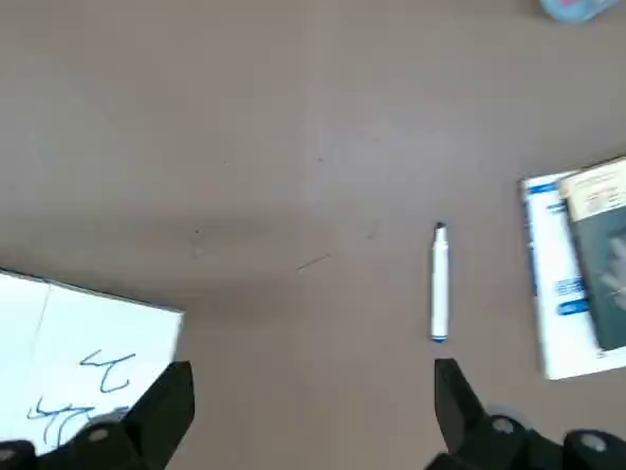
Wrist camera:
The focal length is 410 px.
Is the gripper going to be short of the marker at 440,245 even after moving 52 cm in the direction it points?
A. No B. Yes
A
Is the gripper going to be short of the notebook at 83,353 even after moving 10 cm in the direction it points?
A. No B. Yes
B
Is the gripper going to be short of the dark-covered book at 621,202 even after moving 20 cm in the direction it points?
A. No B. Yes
B
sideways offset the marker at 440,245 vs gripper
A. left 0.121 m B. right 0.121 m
B
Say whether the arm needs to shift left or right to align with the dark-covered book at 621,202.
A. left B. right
B
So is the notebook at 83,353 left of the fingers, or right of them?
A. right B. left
B
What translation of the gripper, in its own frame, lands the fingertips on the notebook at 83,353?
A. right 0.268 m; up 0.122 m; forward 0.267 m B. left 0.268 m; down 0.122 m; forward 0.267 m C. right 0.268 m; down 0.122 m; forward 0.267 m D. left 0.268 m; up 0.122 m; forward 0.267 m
B
